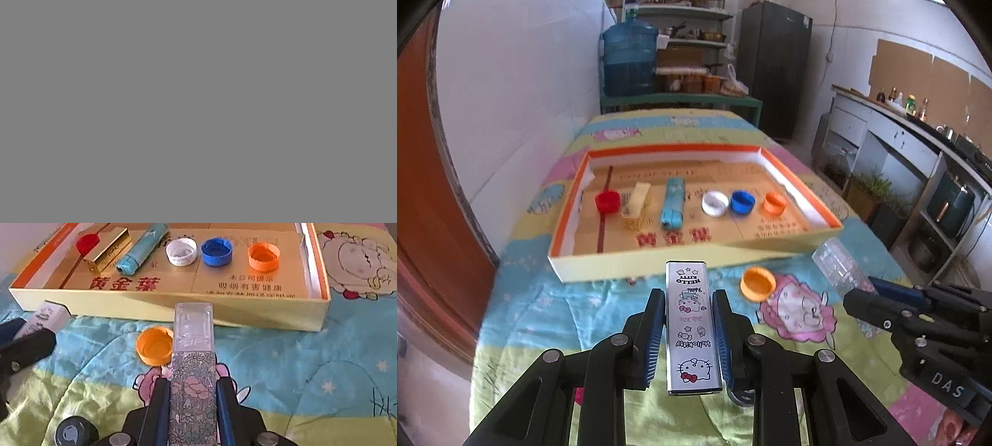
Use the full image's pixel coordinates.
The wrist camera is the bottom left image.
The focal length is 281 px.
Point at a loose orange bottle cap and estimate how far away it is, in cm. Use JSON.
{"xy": [154, 344], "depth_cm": 21.0}
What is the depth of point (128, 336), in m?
0.226
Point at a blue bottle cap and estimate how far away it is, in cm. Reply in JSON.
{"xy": [217, 252], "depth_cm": 27.7}
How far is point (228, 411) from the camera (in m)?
0.094
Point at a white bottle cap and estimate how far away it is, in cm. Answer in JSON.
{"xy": [181, 252], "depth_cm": 28.4}
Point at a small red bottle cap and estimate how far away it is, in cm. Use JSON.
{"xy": [87, 244], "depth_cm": 31.3}
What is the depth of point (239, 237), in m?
0.294
